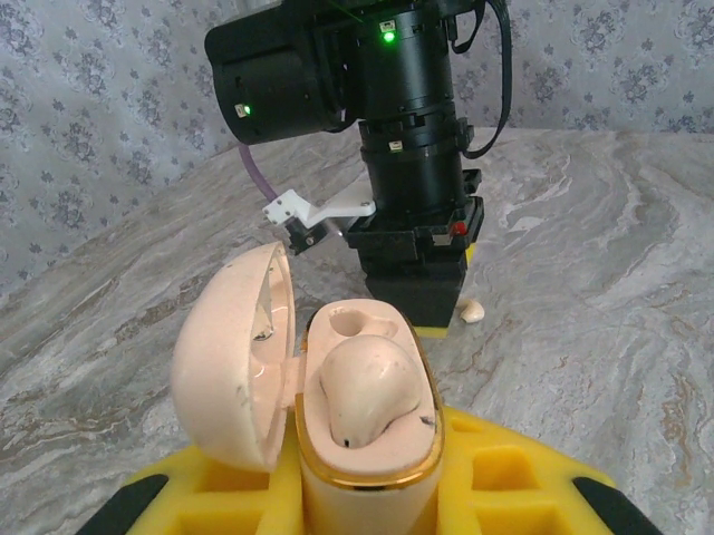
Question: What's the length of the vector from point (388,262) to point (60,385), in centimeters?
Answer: 29.7 cm

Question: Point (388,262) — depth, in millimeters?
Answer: 268 mm

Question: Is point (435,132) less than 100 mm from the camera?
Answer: No

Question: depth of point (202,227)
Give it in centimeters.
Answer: 52.3 cm

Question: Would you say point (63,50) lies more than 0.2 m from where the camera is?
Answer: Yes

